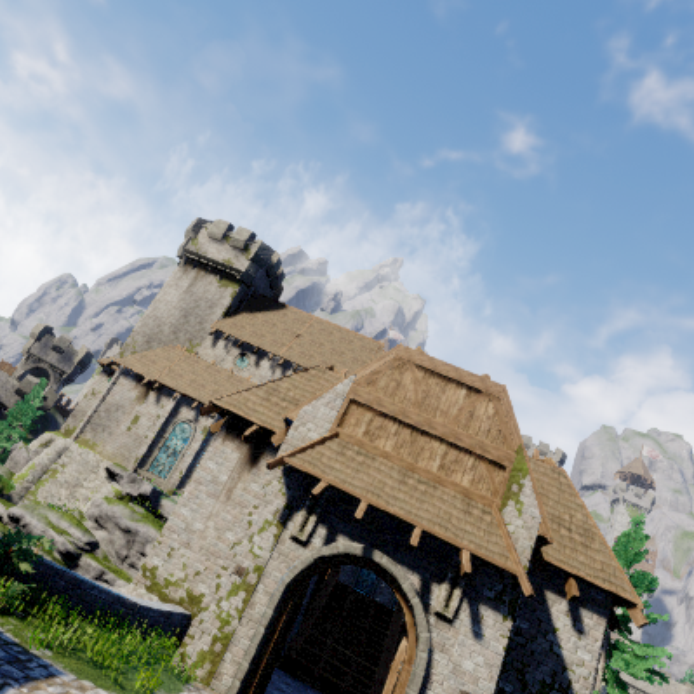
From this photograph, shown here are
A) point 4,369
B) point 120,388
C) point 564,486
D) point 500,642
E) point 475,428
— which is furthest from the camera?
point 4,369

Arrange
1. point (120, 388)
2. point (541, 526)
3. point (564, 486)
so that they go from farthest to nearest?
point (120, 388), point (564, 486), point (541, 526)

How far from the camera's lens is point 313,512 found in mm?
13950

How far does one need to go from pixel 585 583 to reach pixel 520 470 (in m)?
4.35

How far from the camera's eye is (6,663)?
8189 mm

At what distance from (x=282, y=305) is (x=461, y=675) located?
3664cm

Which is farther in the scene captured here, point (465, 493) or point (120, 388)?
point (120, 388)

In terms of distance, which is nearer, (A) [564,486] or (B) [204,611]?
(B) [204,611]

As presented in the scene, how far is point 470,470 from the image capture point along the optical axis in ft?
47.3

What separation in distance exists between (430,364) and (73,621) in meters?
9.93

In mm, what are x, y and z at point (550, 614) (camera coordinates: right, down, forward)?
(5333, 6965, 15835)

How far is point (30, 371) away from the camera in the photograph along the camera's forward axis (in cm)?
6356

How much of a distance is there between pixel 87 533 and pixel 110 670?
12.2 meters

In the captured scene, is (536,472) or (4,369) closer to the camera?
(536,472)

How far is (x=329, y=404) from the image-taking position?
49.5ft

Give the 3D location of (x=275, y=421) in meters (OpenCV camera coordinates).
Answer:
(-2.26, 2.27, 17.73)

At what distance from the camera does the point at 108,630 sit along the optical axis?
12.0 m

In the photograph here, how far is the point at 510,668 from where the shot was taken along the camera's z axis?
15376 mm

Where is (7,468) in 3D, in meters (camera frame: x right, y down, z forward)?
(-21.24, 7.49, 34.88)

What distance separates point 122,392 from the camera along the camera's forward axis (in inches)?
1489

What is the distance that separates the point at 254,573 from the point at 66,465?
26.8 m

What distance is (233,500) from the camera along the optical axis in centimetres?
1715

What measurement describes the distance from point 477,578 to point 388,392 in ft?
15.7
